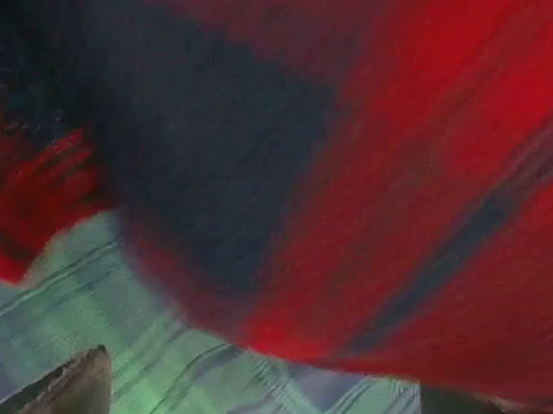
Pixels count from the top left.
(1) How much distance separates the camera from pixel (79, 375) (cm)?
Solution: approx. 12.4 centimeters
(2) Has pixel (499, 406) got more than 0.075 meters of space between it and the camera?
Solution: yes
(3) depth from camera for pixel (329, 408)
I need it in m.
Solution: approx. 0.227 meters
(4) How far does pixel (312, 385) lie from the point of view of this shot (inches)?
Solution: approx. 8.9 inches
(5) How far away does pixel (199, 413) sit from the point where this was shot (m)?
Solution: approx. 0.218 meters
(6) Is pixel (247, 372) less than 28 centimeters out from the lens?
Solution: yes
